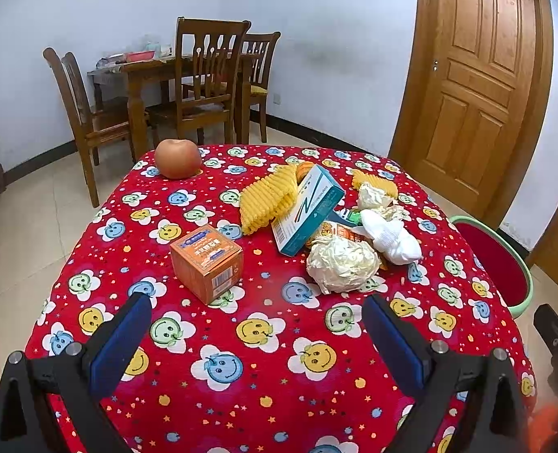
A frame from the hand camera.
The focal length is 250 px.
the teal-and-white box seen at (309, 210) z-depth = 0.237 m
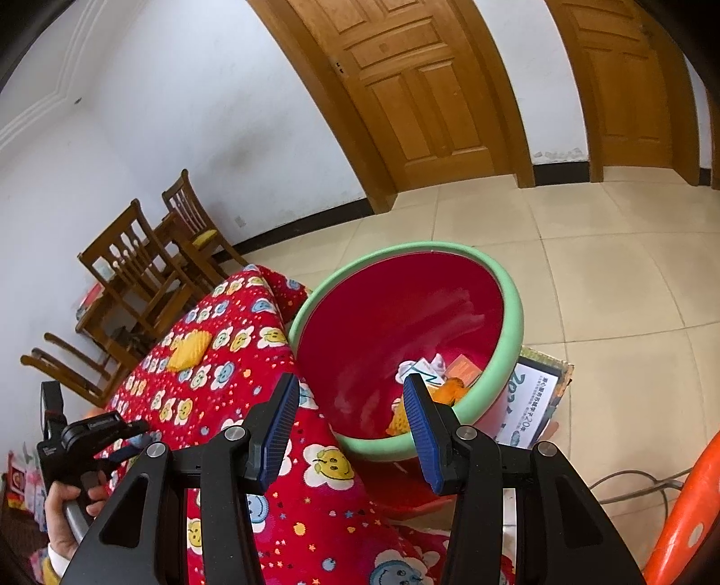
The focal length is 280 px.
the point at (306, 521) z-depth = 0.127 m
